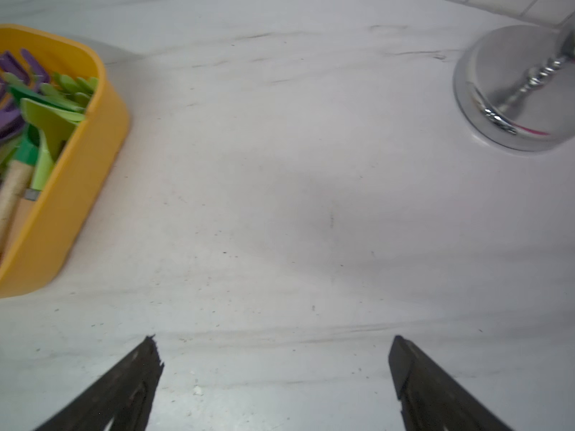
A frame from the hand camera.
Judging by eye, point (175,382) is 22.0 centimeters from the camera.
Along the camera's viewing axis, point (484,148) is 29.2 centimeters out.
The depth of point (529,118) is 29.0 centimeters.
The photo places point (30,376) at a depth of 21.5 centimeters.
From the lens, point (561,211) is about 27.7 centimeters away.
